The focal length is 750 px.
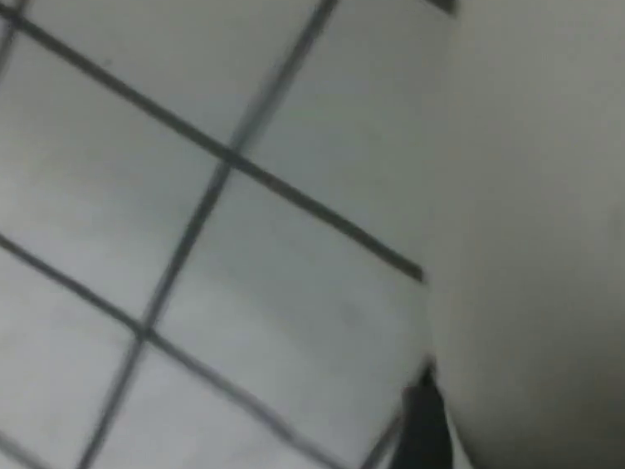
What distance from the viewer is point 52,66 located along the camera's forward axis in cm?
15.1

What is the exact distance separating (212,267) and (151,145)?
0.085ft

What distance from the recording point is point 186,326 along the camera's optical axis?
150 millimetres

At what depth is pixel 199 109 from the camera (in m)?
0.14

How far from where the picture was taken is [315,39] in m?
0.13

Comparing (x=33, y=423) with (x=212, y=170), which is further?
(x=33, y=423)

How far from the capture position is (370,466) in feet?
0.46

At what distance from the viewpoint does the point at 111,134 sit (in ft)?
0.49

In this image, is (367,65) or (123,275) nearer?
(367,65)

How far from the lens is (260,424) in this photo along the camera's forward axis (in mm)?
148

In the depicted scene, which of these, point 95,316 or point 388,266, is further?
point 95,316

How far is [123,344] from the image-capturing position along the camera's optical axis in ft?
0.51

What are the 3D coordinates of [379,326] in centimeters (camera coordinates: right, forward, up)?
(1.2, 13.6, -1.7)

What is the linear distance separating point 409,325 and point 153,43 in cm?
7.1

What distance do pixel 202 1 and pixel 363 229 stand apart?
51 millimetres

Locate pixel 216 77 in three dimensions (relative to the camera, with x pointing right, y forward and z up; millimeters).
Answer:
(-18, 140, 29)

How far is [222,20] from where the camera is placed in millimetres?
138

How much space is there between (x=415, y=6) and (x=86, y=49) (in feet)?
0.21

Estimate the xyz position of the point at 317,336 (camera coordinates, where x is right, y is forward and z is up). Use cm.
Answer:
(0.1, 14.0, -1.9)
